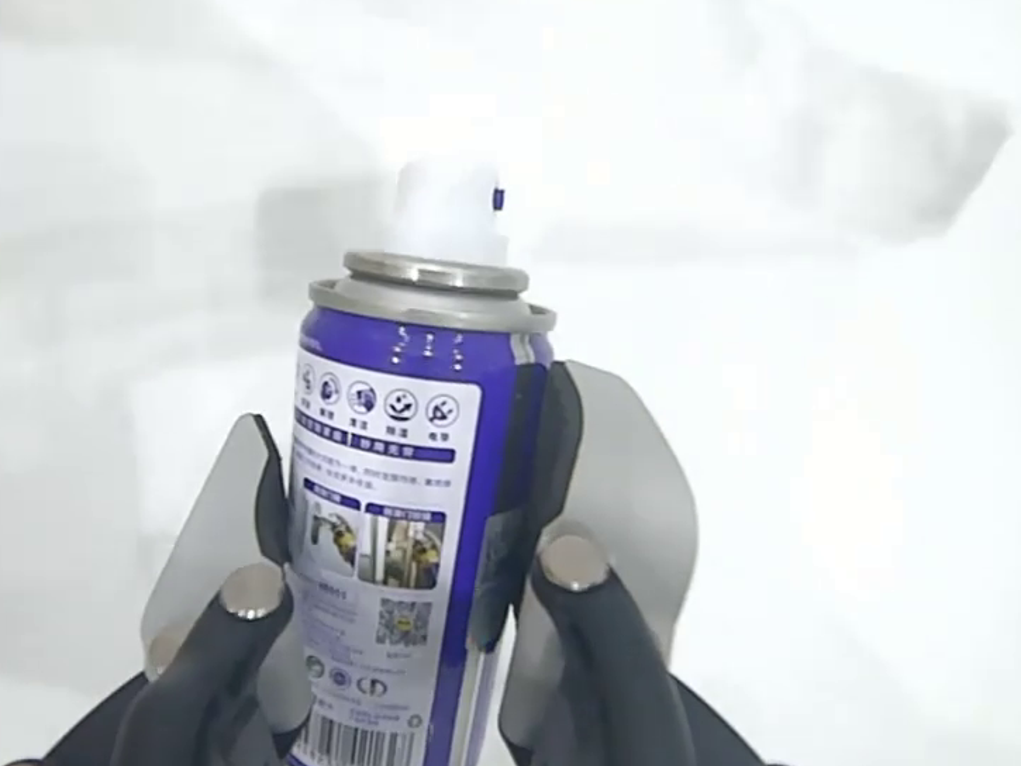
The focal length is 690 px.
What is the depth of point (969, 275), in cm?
19.1
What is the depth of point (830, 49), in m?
0.190
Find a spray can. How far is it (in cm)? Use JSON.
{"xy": [424, 358], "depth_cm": 9.6}
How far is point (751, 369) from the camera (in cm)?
19.8
